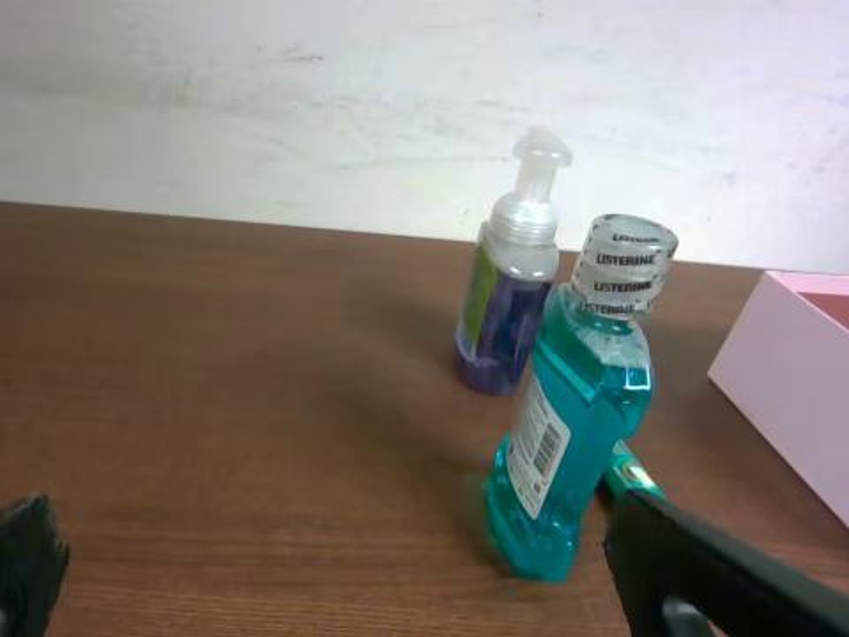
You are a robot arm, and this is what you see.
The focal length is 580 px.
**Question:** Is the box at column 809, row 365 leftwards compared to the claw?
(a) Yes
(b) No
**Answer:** b

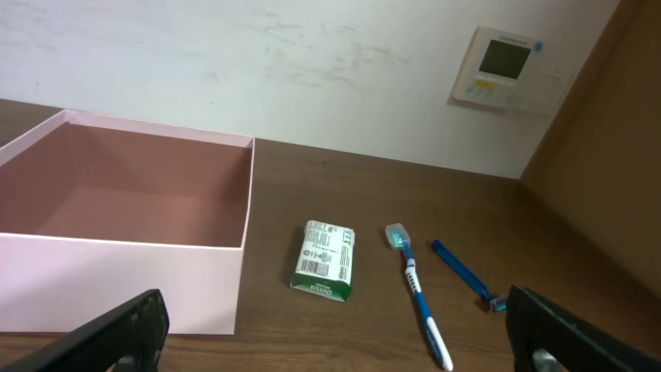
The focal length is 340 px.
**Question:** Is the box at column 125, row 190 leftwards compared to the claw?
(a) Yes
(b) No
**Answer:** a

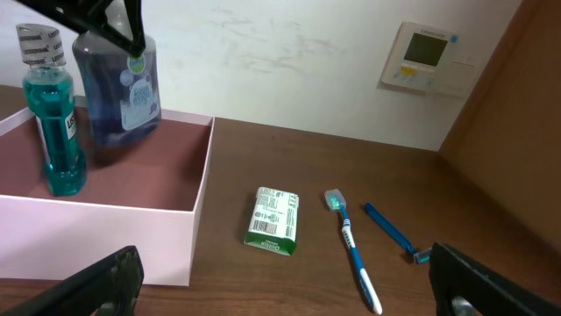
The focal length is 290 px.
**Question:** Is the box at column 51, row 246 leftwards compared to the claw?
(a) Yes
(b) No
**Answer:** a

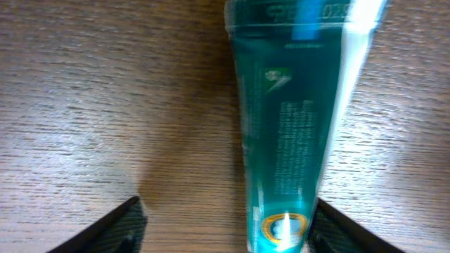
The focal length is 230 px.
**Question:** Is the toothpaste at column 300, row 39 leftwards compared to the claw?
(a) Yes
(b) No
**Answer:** b

